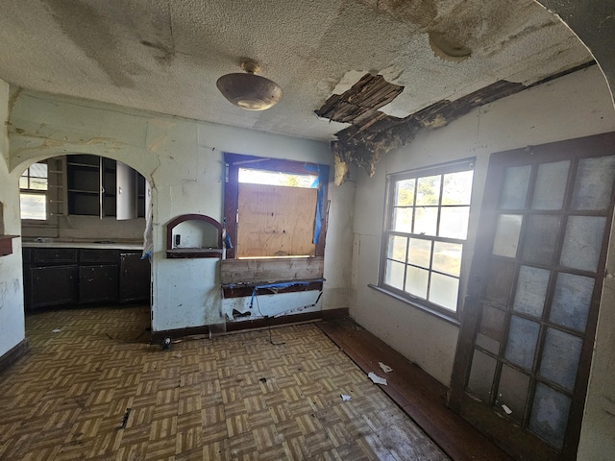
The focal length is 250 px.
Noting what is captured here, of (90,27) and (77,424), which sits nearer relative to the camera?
(90,27)

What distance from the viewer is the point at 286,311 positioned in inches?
130

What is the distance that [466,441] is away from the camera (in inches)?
66.2

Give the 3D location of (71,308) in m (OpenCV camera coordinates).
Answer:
(-3.26, 1.08, 3.45)

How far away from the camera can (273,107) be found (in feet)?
7.57

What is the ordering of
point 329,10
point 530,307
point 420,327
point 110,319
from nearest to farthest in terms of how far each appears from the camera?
point 329,10, point 530,307, point 420,327, point 110,319

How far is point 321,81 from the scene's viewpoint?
1.82 meters

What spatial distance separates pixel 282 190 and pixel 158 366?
88.3 inches

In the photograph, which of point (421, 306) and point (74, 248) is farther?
point (74, 248)

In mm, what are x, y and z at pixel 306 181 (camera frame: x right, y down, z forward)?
(-19, -646, 3326)

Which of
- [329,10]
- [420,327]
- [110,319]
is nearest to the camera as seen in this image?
[329,10]

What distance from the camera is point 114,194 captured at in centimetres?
396

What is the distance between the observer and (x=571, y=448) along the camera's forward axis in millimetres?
1347

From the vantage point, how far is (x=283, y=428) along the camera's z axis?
1.71 m

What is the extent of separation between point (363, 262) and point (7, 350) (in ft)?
11.7

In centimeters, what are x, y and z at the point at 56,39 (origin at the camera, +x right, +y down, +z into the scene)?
(-151, -114, 150)

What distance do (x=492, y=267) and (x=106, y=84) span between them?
3.33 meters

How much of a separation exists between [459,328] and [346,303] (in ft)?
5.83

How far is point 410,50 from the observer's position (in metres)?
1.42

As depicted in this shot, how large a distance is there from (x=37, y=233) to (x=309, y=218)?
4.08m

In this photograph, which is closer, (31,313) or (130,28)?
(130,28)

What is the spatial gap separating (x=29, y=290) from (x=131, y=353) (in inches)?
79.6

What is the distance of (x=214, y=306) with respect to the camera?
2.96 metres
